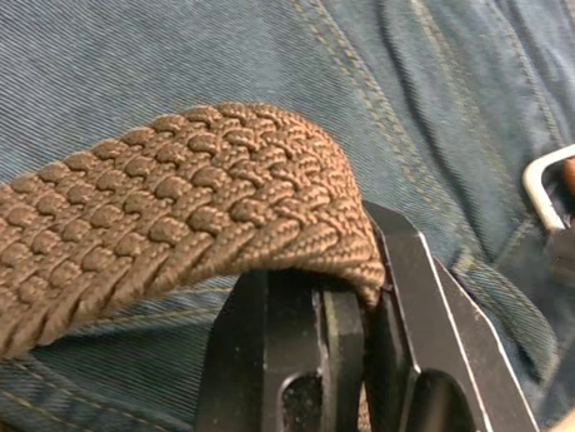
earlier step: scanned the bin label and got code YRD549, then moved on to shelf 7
### What's the camera's distance to the spot at (451, 395)?
58 mm

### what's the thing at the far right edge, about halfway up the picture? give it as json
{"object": "metal belt buckle"}

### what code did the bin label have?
it was YRD549

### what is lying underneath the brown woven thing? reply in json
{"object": "brown woven belt", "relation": "on top of", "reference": "blue denim"}

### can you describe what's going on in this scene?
a black gripper is holding a brown braided belt, which bends over between its jaws. behind it is blue denim with visible stitching, and a bit of shiny metal shows at the right side.

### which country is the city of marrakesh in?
marrakesh is in morocco.

